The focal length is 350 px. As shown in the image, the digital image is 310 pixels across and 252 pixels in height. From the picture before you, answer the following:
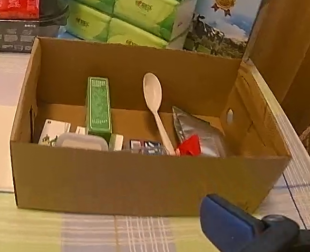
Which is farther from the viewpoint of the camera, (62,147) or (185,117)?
(185,117)

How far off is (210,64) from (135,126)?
0.160 meters

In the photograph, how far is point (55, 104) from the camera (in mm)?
581

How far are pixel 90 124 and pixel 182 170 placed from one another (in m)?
0.138

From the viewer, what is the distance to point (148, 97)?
0.547m

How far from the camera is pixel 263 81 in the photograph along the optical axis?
79.0cm

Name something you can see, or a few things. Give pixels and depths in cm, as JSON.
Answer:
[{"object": "box", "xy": [140, 179], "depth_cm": 40.7}]

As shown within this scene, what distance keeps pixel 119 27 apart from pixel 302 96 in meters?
0.748

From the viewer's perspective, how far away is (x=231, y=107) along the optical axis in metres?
0.610

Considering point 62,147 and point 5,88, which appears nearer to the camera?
point 62,147

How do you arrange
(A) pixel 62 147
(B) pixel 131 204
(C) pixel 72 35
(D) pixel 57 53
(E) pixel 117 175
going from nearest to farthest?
(A) pixel 62 147 → (E) pixel 117 175 → (B) pixel 131 204 → (D) pixel 57 53 → (C) pixel 72 35

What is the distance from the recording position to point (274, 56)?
3.233 feet

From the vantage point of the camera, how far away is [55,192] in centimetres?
40.9

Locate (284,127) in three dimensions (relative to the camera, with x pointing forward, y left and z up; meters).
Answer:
(0.684, -0.263, -0.005)

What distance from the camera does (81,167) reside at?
1.244 feet

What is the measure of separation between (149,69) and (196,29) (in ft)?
0.762

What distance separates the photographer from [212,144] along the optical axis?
53.1cm

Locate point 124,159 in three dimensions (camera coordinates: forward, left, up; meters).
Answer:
(0.377, 0.032, -0.036)
